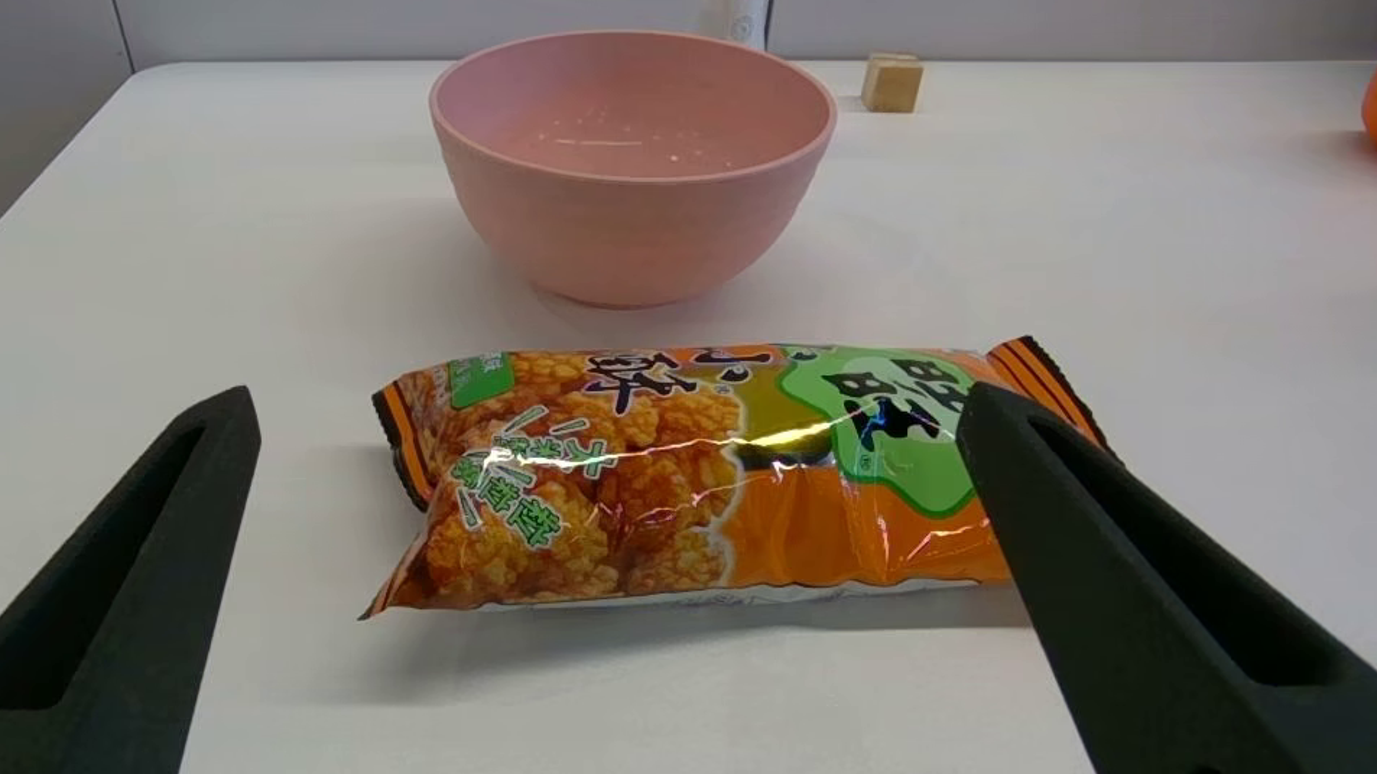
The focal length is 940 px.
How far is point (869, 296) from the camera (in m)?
0.377
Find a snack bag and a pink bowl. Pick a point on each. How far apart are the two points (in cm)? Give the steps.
Snack bag: at (740, 471), depth ≈ 23.3 cm
Pink bowl: at (630, 139), depth ≈ 41.4 cm
Gap in the image plane ≈ 14.5 cm
Depth gap = 41.4 - 23.3 = 18.1 cm
Total distance = √(gap in the image plane² + depth gap²) = √(14.5² + 18.1²) = 23.2 cm
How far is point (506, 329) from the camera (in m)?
0.359
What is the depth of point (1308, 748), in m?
0.067
